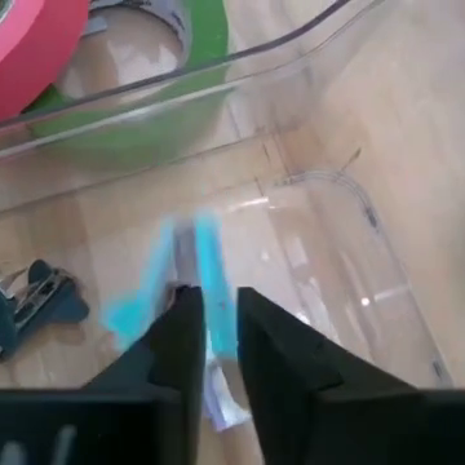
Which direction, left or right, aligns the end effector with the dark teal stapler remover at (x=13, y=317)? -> left
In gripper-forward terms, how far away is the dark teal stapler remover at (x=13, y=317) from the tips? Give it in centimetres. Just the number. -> 4.0
